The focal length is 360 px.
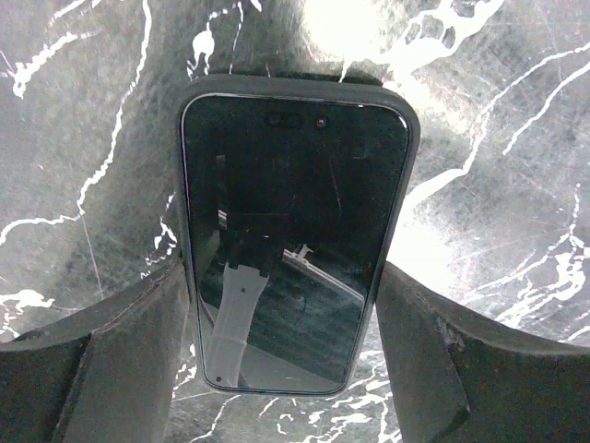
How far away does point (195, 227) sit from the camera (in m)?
0.128

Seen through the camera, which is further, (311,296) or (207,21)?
(311,296)

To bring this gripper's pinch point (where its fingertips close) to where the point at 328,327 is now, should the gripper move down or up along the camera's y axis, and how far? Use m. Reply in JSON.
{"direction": "down", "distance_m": 0.026}

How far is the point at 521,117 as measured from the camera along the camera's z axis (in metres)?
0.123

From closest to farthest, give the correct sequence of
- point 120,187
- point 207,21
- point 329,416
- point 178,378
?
point 207,21, point 120,187, point 178,378, point 329,416

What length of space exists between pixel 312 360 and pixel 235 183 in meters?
0.094

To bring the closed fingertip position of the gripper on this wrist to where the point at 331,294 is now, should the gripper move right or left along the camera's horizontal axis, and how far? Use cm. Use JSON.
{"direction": "right", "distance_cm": 1.9}

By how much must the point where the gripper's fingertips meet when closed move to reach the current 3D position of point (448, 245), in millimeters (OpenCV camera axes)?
(69, -10, 2)

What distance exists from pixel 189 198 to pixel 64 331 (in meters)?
0.058

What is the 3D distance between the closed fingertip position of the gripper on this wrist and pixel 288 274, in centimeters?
1.0

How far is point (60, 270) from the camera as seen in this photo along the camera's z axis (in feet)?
0.482

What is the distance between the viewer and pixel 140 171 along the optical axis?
0.125 meters

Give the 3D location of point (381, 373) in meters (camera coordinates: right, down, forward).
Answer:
(0.051, 0.082, 0.198)

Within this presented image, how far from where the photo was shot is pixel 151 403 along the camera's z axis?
10.3 centimetres

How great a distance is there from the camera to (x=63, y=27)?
100 mm

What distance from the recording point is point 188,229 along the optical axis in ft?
0.422

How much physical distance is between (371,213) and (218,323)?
79 millimetres

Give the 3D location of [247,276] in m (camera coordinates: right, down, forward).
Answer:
(-0.016, 0.020, 0.140)

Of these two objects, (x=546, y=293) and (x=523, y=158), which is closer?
(x=523, y=158)

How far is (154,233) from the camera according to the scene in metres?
0.140

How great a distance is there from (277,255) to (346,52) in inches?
2.83

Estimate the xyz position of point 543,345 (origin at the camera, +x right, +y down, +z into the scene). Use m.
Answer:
(0.047, 0.022, 0.065)

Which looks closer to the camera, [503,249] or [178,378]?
[503,249]

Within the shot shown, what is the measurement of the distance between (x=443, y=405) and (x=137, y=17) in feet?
0.417

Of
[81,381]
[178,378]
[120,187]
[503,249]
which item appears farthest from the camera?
[178,378]

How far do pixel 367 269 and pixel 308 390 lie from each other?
0.080 m

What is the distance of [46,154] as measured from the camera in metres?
0.120
